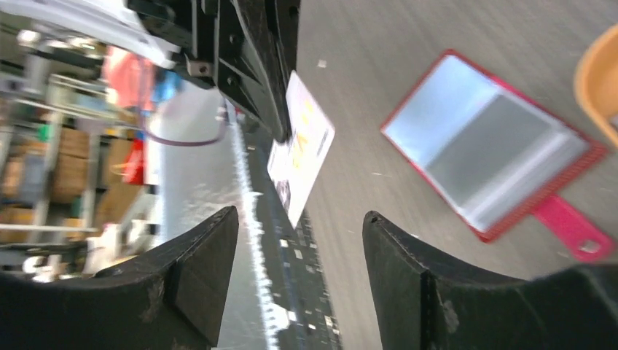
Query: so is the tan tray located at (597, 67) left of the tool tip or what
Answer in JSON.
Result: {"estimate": false}
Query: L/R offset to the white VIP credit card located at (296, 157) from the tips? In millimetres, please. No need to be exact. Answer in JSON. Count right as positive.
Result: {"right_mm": -2}
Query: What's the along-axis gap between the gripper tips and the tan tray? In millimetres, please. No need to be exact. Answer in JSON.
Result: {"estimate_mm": 99}
